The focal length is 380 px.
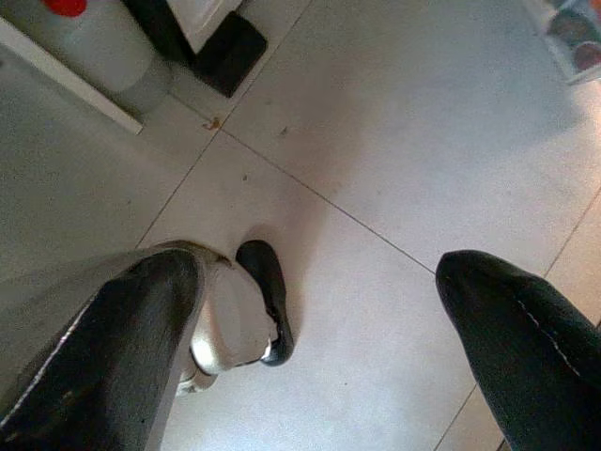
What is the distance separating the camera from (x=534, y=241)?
1.912 ft

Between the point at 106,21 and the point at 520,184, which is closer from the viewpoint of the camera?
the point at 106,21

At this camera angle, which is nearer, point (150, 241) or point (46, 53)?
point (46, 53)

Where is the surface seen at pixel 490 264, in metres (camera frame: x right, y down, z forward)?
(0.042, 0.009, 0.083)

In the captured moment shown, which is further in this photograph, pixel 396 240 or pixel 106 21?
pixel 396 240

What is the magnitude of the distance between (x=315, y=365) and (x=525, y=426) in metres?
0.54

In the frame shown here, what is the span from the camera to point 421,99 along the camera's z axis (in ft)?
1.92

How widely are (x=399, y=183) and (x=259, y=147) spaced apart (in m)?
0.22

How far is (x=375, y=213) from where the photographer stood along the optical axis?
588mm

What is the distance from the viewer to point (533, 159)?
23.02 inches

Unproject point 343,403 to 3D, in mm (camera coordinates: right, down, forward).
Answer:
(65, 276, 580)

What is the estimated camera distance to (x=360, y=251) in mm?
588

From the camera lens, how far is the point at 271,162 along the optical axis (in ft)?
1.94

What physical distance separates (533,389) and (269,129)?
557 mm

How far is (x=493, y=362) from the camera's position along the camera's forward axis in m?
0.08

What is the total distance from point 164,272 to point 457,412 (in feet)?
2.05

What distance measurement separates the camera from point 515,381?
0.07m
